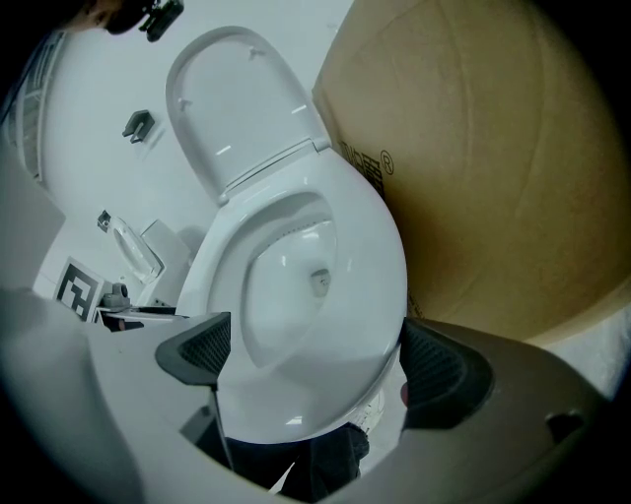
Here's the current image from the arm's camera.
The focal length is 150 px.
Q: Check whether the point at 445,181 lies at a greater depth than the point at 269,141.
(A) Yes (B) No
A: B
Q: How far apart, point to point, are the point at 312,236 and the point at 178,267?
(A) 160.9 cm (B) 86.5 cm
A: B
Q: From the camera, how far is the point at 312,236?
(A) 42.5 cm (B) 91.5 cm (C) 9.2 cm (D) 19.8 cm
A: A
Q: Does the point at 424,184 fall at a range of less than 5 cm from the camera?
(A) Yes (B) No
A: B
